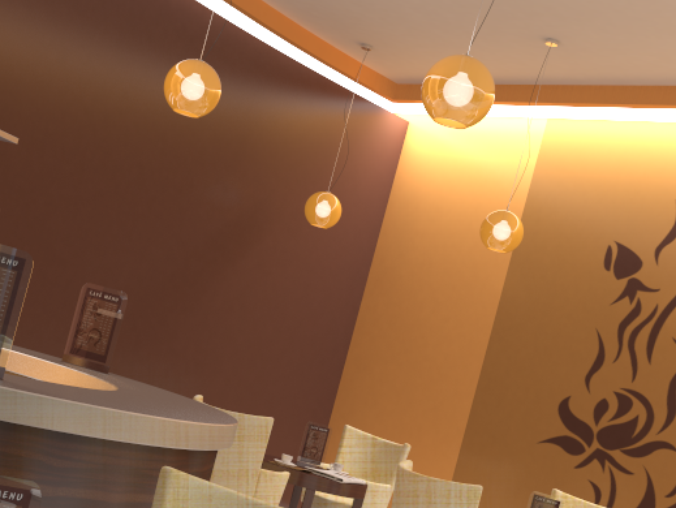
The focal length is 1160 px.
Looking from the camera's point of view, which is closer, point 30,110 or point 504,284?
point 30,110

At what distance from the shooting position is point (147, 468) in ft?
12.8

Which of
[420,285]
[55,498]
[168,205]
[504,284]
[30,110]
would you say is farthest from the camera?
[420,285]

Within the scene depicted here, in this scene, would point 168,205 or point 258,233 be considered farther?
point 258,233

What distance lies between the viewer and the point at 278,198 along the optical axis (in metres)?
9.70

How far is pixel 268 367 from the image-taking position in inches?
388

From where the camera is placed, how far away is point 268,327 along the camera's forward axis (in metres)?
9.80

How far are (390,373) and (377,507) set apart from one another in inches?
66.9

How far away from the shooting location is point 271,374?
9.89m

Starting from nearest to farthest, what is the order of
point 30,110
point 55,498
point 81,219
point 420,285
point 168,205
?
point 55,498 → point 30,110 → point 81,219 → point 168,205 → point 420,285

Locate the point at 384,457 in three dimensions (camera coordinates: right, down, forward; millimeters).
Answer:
(376, 1629, 9154)

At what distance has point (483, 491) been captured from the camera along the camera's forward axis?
359 inches

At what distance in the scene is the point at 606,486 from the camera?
8418mm

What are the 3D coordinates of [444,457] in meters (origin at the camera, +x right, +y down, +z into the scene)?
(0.88, 1.68, 9.47)

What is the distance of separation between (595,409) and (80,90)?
14.4ft

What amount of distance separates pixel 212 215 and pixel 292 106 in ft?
3.99

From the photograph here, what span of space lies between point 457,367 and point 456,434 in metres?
0.56

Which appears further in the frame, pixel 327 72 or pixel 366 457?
pixel 327 72

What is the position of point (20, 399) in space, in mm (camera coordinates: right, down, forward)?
(-952, 434, 3415)

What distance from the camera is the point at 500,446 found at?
9135 millimetres

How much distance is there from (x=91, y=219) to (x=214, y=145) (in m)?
1.34

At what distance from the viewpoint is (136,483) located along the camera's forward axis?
12.6 ft

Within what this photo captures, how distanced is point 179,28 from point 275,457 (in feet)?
10.6
